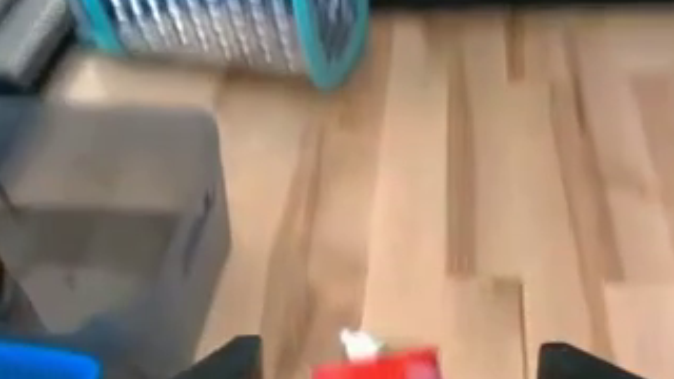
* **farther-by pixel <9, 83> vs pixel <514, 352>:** 0.168m
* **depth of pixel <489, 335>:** 0.358m
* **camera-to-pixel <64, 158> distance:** 0.423m
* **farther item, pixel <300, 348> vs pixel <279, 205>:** pixel <279, 205>
